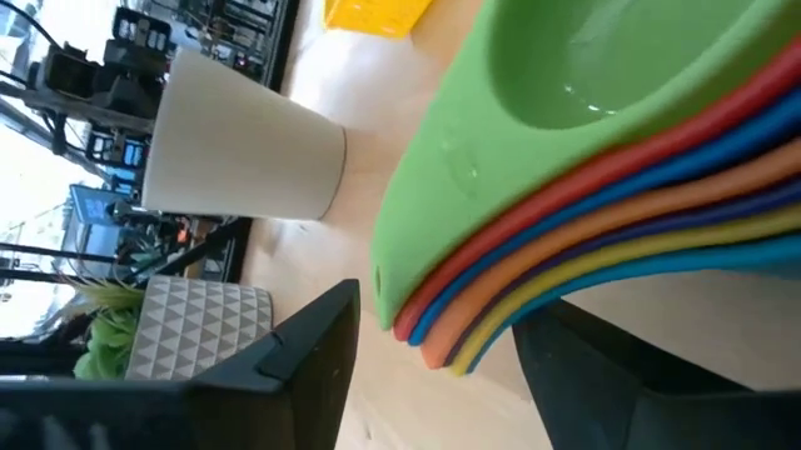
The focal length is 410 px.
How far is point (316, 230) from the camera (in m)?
0.381
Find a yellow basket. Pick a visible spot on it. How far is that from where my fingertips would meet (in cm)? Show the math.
Where the fingertips would meet: at (441, 293), depth: about 10.9 cm
Yellow basket: at (384, 18), depth: about 26.5 cm
Ahead = object depth - fingertip depth = 26.5 - 10.9 = 15.6 cm
Right of the fingertips: about -2.2 cm
Down from the fingertips: about -15.3 cm
Total distance = sqrt(ahead^2 + right^2 + down^2) = sqrt(15.6^2 + (-2.2)^2 + (-15.3)^2) = 22.0 cm
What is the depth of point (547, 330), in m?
0.083
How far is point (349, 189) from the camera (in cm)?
32.7
